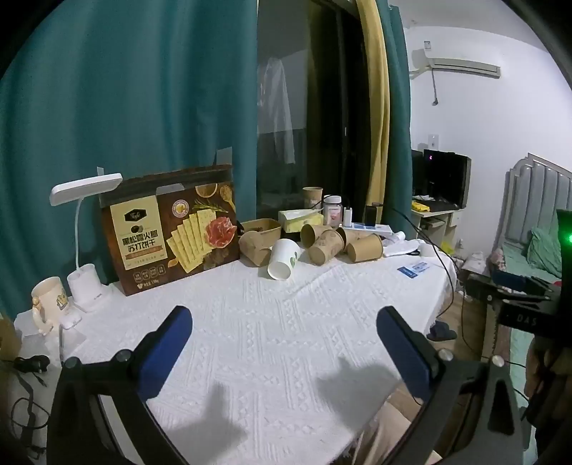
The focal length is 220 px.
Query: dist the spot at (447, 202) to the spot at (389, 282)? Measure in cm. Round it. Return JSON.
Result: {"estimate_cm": 155}
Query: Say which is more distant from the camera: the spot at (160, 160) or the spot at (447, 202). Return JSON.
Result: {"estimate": "spot at (447, 202)"}
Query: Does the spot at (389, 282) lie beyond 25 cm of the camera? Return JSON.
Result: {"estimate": true}
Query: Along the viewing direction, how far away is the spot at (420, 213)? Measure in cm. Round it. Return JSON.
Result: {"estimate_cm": 113}
